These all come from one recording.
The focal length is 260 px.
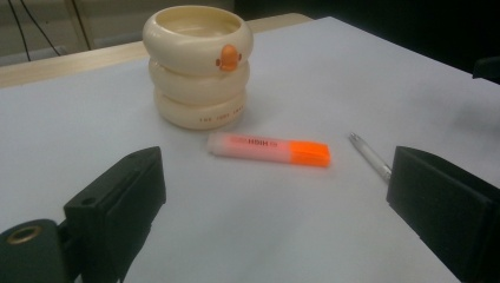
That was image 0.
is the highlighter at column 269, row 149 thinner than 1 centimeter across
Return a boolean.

False

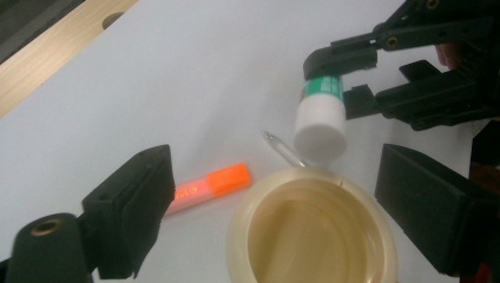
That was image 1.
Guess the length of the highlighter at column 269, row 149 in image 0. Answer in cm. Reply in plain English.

12.1 centimeters or so.

